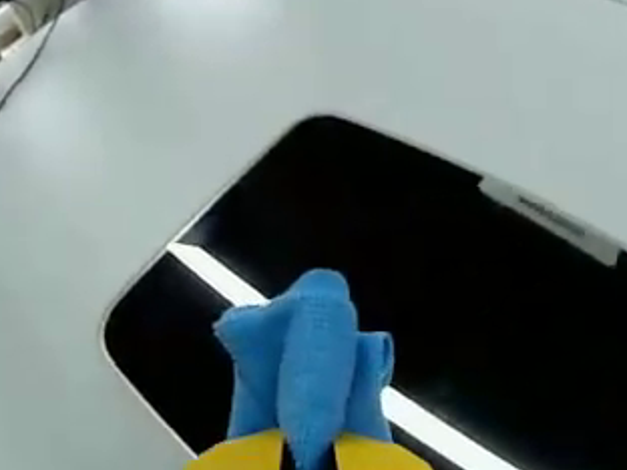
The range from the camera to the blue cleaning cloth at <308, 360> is 4.3 in.
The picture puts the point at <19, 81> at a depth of 14.9 in.
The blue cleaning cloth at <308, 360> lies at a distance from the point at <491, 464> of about 2.8 in.
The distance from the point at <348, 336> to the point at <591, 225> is 4.9 in.
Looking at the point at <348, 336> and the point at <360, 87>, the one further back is the point at <360, 87>.
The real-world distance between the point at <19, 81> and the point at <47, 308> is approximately 14.0 in.
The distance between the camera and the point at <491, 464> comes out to 4.4 in.
